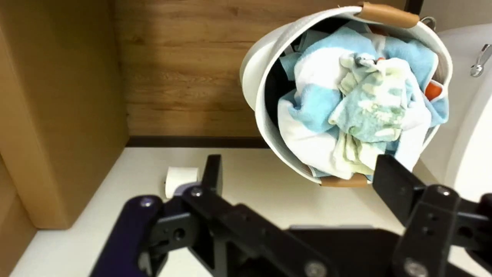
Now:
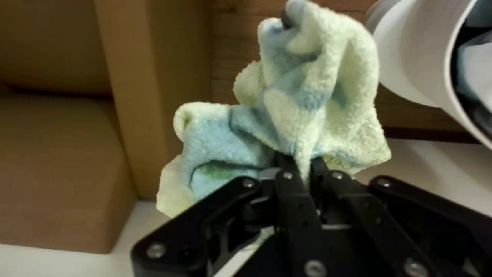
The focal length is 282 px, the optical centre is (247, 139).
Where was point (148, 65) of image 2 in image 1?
[25, 119]
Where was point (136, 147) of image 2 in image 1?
[26, 187]
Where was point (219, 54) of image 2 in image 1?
[132, 81]
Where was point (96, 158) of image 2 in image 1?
out of view
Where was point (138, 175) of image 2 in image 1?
[32, 211]
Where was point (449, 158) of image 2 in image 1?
hidden
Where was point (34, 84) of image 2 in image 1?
out of view
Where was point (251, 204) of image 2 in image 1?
on the gripper
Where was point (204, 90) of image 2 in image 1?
[114, 117]
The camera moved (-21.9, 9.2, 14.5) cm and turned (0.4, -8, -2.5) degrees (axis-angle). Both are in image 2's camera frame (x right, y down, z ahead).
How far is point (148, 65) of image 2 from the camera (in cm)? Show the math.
In image 1: (25, 119)
Lens distortion: small
Corrected for the turn = (25, 119) rotated by (-0.4, 8, 2.5) degrees = (84, 115)
Disparity in x = 84 - 148 = -64 px
Pixels from centre = 84 - 247 = -163 px
Depth = (focal length * move right - pixels from centre * move ahead) / disparity = (282 * (-21.9) - (-163) * 14.5) / (-64) = (-6175.8 - (-2363.5)) / (-64) = -3812.3 / (-64) = 59.6 cm
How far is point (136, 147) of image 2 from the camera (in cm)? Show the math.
In image 1: (26, 187)
Lens distortion: small
Corrected for the turn = (26, 187) rotated by (-0.4, 8, 2.5) degrees = (82, 177)
Disparity in x = 82 - 136 = -54 px
Pixels from centre = 82 - 247 = -165 px
Depth = (focal length * move right - pixels from centre * move ahead) / disparity = (282 * (-21.9) - (-165) * 14.5) / (-54) = (-6175.8 - (-2392.5)) / (-54) = -3783.3 / (-54) = 70.1 cm
